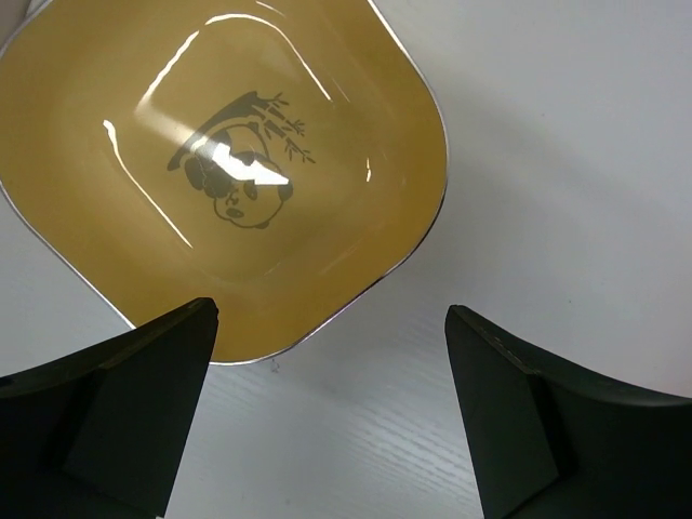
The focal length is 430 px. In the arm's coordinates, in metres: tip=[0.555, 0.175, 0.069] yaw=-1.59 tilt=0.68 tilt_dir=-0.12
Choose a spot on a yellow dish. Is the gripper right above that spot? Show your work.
Yellow dish: pixel (241, 154)
Where the gripper would land: (325, 280)
Offset right in the picture: about -0.036 m
Offset up in the picture: about 0.055 m
Picture right, in the arm's axes = (cos(yaw), sin(yaw)) = (cos(-1.59), sin(-1.59)) = (-0.019, -1.000)
Picture up, in the arm's axes = (-sin(yaw), cos(yaw)) = (1.000, -0.019)
Move = offset right * picture right + offset up * picture up = -0.036 * (-0.019, -1.000) + 0.055 * (1.000, -0.019) = (0.056, 0.035) m
New position = tip + move = (0.555, 0.175) + (0.056, 0.035) = (0.611, 0.210) m
Distance to move = sqrt(0.056^2 + 0.035^2) = 0.066 m
Lined up (within 0.02 m)? 0.066 >= 0.02, so no
